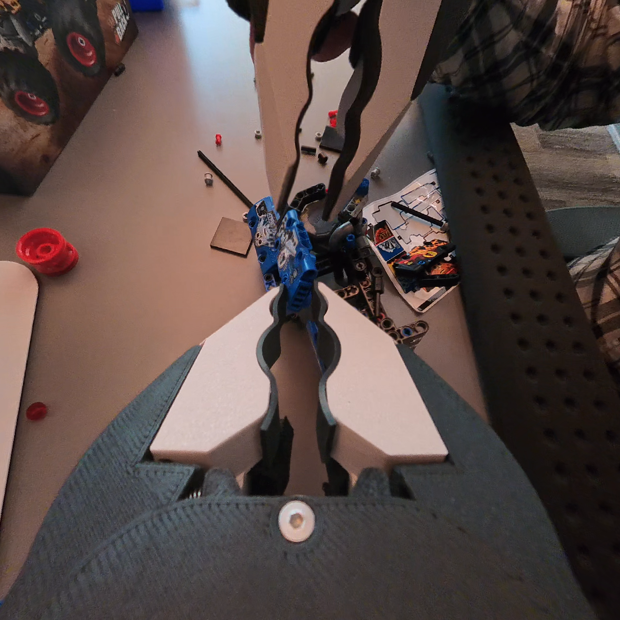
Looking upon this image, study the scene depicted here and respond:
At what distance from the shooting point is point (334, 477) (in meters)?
0.192

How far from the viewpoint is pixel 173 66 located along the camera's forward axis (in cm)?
33.8

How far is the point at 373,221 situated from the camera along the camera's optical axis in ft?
0.918

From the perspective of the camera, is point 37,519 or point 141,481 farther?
point 37,519

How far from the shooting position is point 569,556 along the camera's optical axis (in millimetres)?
177

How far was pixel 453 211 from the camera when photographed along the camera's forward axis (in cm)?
28.4

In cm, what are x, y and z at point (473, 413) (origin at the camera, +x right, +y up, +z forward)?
(4.0, -2.6, 7.3)

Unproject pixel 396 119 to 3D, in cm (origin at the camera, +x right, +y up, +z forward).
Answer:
(3.9, 8.8, 14.0)

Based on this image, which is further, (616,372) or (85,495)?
(616,372)

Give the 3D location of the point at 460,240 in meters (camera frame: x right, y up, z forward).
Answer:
(0.134, 0.062, 0.273)

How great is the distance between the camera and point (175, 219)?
10.13 inches

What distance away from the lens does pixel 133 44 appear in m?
0.344

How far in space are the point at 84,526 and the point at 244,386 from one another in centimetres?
4.1

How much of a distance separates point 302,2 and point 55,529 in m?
0.172

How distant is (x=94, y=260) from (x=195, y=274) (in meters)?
0.081

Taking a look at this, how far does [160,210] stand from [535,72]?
0.360m

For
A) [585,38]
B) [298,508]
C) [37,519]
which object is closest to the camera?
[298,508]

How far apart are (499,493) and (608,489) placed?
22.5cm

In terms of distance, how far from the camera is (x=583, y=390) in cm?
22.1

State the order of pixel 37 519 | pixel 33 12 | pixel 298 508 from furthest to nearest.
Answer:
pixel 33 12 → pixel 37 519 → pixel 298 508

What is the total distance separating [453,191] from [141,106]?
330 mm

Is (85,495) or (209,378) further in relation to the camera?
(209,378)

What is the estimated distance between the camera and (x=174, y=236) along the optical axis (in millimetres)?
250
